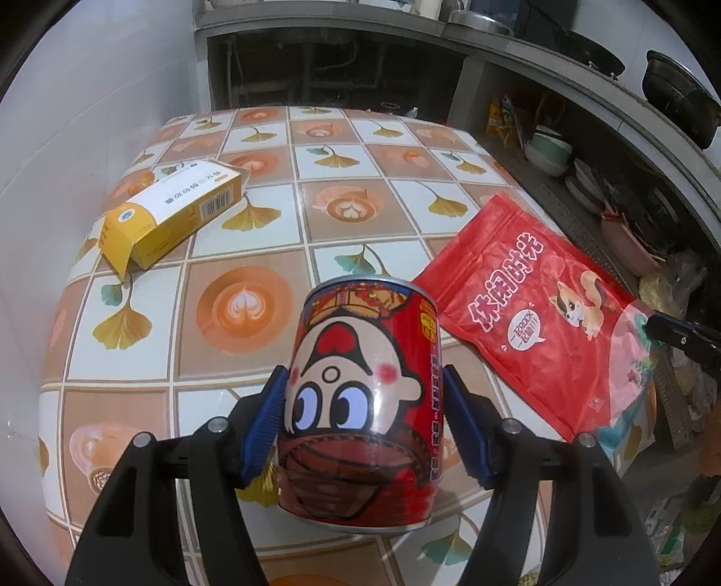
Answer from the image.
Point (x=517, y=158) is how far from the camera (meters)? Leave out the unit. 0.730
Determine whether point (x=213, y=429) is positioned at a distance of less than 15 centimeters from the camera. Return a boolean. True
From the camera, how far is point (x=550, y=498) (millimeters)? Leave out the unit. 115
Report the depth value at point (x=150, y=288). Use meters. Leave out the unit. 0.162
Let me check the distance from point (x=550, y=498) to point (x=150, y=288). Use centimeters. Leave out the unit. 31.5
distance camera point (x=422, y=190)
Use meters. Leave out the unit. 0.280
